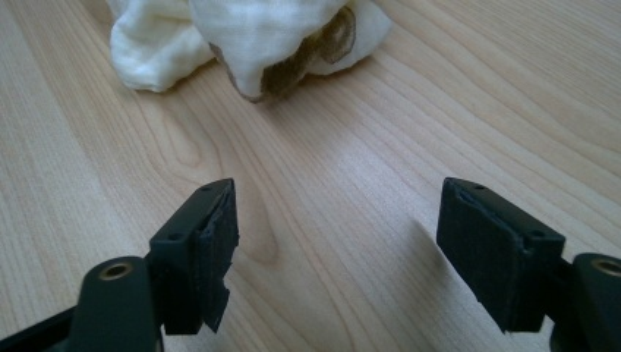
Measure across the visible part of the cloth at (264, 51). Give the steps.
Real size ≈ 11.3 cm
Opposite edges: (110, 51), (374, 51)
Size in the image = 374 - 110 = 264 px
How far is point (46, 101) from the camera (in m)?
0.14
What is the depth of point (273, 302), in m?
0.10
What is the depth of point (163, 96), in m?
0.14
